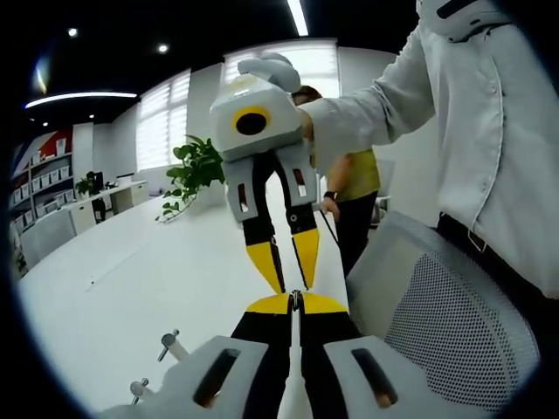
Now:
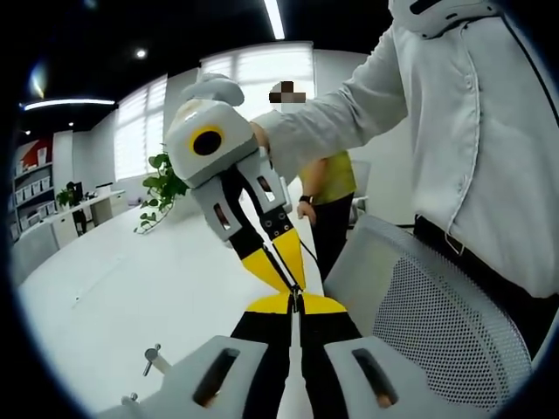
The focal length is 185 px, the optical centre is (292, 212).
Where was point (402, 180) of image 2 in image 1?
[424, 181]
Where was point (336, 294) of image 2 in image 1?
[358, 289]
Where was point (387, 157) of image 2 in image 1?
[410, 158]
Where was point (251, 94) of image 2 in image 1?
hidden
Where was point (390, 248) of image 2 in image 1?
[414, 244]
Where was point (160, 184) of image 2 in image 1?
[184, 174]
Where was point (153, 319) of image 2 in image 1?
[170, 305]
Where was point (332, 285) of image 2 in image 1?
[355, 280]
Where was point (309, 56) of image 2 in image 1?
[333, 53]
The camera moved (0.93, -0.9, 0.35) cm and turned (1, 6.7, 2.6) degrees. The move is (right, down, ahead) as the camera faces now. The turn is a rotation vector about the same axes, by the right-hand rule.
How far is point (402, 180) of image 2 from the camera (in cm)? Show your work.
Match in image 1: (424, 181)
Lens distortion: too large to triangulate
Estimated depth: about 206.6 cm
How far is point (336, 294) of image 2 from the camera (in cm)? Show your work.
Match in image 1: (358, 289)
Lens distortion: too large to triangulate
Estimated depth: about 31.0 cm
